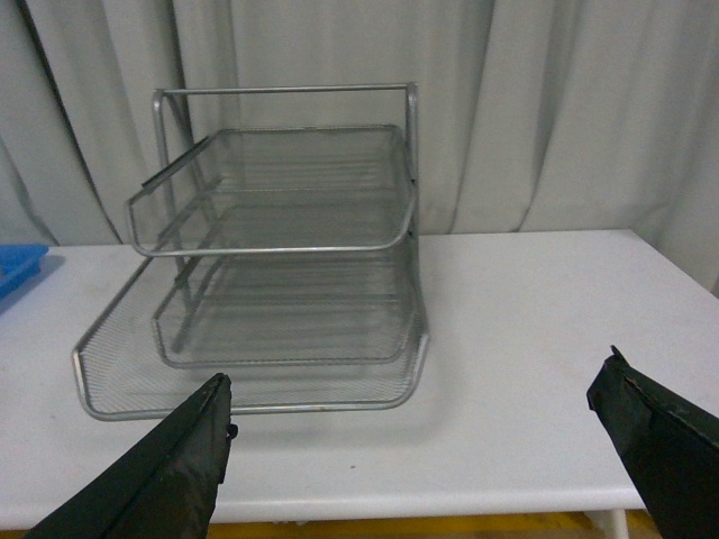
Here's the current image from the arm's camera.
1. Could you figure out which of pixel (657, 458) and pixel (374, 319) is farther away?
Pixel (374, 319).
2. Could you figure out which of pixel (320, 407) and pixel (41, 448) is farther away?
Pixel (41, 448).
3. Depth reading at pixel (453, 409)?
42.7 cm.
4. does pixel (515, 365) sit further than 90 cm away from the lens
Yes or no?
No.
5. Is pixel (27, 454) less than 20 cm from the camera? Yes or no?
No.
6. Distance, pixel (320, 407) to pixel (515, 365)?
26.0 cm.
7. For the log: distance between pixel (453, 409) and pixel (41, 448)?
38.0 cm.
